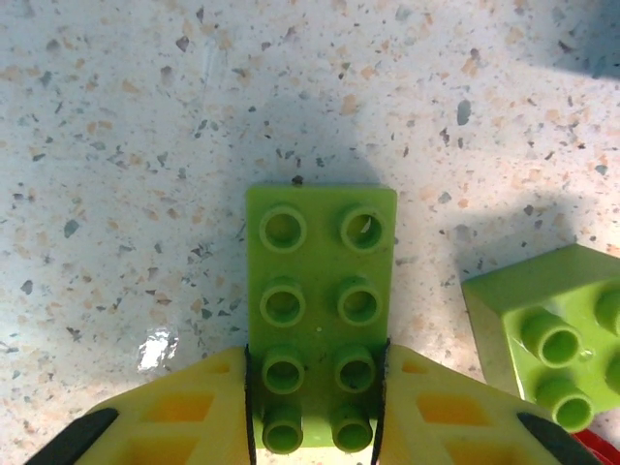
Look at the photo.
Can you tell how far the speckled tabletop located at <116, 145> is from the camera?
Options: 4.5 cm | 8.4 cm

8.4 cm

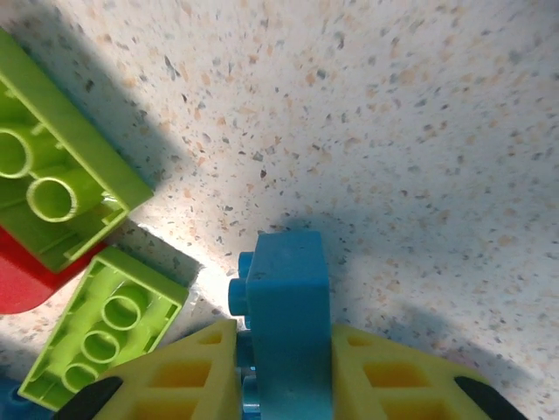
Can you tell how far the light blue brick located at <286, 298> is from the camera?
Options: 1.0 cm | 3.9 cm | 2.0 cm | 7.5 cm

7.5 cm

